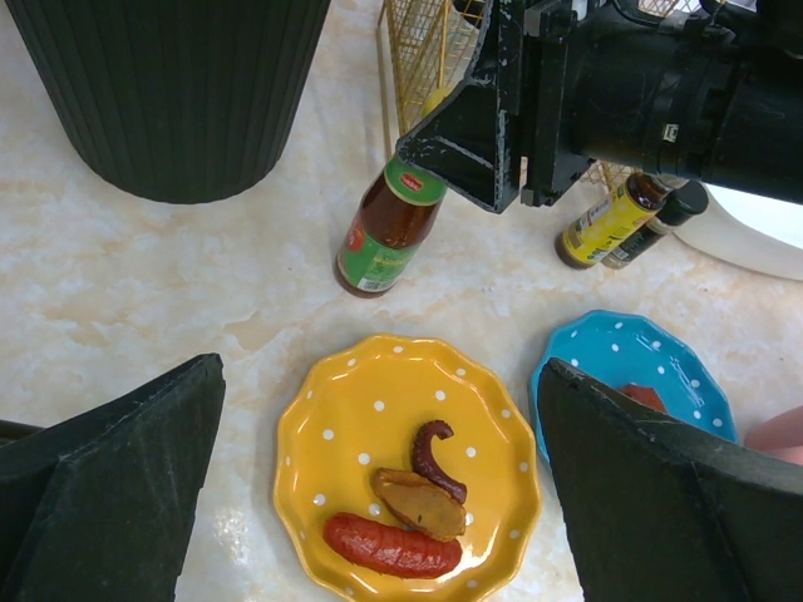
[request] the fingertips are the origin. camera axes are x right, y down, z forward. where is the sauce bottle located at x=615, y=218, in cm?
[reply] (20.3, -8.9, 30.8)
